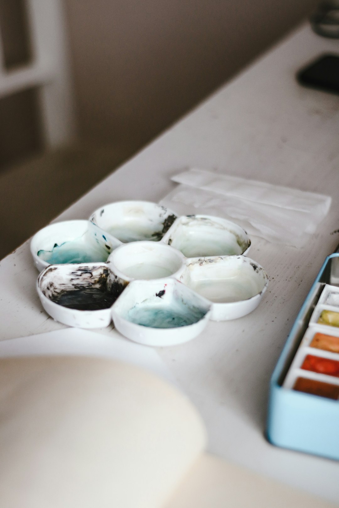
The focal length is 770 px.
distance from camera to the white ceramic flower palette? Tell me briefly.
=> Looking through the camera, the white ceramic flower palette is about 17 inches away.
